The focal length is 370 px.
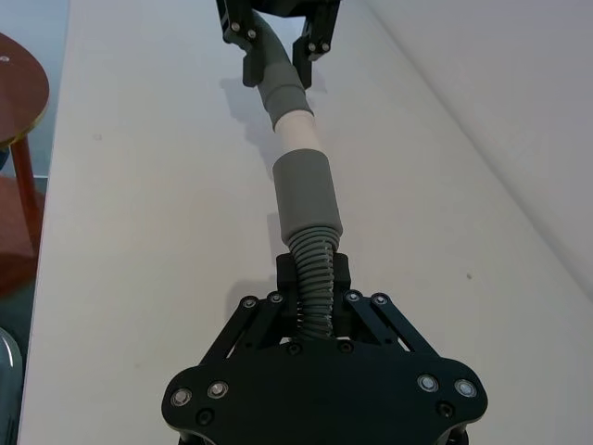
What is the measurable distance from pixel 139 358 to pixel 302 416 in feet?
0.423

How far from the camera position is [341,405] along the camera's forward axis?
10.0 cm

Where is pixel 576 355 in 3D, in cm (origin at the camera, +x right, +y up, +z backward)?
(24.7, -11.8, -32.0)

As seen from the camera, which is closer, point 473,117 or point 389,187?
point 389,187

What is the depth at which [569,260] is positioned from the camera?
0.412 m

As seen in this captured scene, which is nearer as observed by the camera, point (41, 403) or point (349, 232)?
point (41, 403)

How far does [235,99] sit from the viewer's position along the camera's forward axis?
15.03 inches

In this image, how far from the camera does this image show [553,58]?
47.1 centimetres

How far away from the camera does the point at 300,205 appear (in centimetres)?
17.4

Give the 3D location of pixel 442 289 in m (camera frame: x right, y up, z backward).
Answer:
(0.127, -0.059, -0.319)

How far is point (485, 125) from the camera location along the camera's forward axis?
56.0 centimetres

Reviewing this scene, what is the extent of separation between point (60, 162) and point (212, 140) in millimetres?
123

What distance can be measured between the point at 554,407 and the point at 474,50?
515 mm

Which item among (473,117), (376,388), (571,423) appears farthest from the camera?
(473,117)

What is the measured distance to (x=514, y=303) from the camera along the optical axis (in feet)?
1.103

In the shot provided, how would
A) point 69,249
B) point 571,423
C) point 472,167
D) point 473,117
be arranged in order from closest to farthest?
point 69,249 → point 571,423 → point 472,167 → point 473,117

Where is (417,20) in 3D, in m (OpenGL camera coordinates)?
(0.223, 0.377, -0.675)

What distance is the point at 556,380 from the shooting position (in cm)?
29.6

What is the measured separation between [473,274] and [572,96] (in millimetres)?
295

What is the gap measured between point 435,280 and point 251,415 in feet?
0.862

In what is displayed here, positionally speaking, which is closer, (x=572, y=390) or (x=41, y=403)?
(x=41, y=403)

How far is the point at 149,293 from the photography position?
0.221m

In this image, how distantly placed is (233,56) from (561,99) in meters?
0.418
